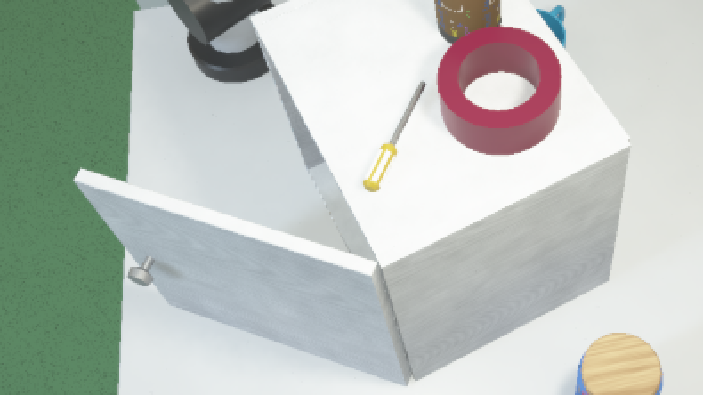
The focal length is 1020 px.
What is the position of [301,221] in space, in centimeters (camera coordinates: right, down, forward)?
(-6.1, 3.0, 129.5)

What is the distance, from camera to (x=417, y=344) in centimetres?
108.5

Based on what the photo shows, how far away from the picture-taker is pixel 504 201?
918 mm

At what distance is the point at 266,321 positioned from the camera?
1.160 metres

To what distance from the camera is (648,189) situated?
1242mm

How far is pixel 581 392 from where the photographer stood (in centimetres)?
102.7

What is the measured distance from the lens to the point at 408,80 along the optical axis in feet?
3.274

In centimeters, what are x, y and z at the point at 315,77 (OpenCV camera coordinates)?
(-3.5, -11.9, 101.6)

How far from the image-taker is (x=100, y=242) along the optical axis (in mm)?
2421

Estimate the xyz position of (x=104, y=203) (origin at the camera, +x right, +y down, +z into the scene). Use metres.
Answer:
(-0.239, 0.005, 1.025)

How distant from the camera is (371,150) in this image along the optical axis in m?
0.966

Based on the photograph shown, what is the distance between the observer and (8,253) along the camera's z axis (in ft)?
8.018
